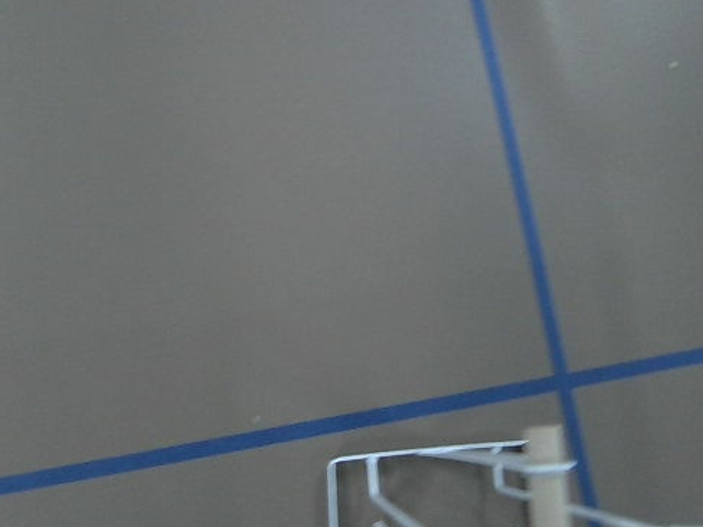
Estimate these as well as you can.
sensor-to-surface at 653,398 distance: 47 centimeters.
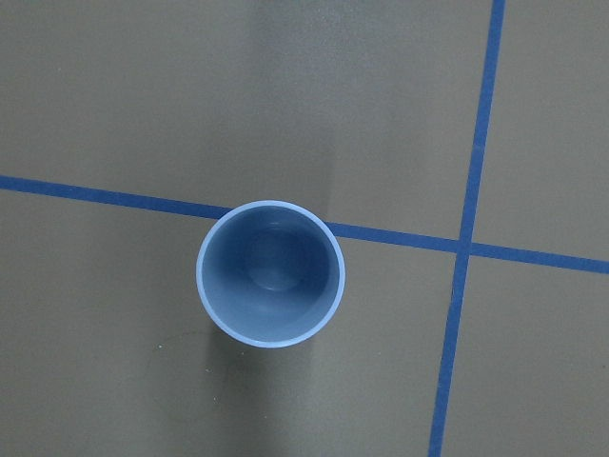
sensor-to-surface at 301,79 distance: 34 centimeters.
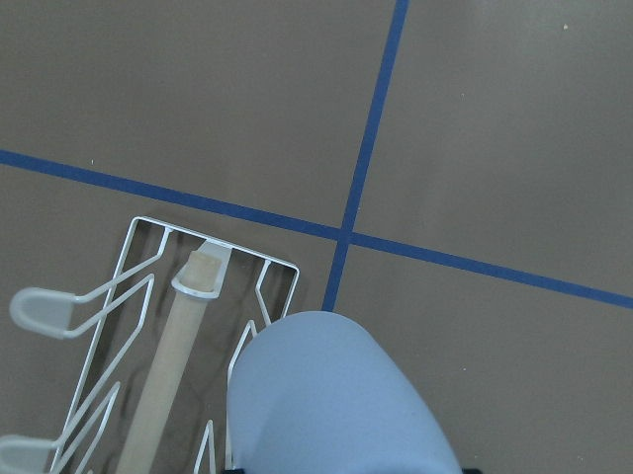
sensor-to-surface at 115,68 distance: 34 centimeters.
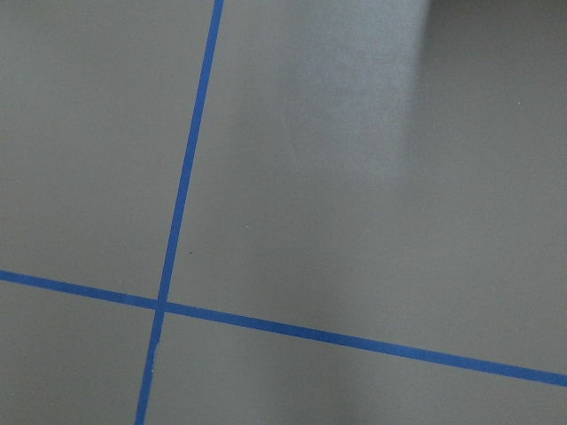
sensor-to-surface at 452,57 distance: 42 centimeters.
